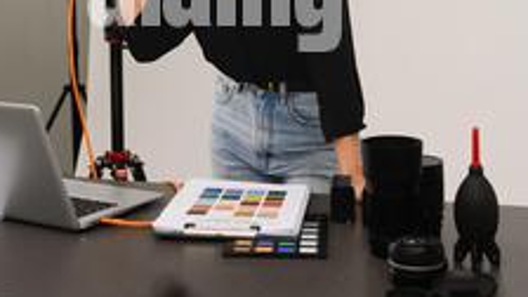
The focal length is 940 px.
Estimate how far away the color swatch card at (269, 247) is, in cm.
155.3
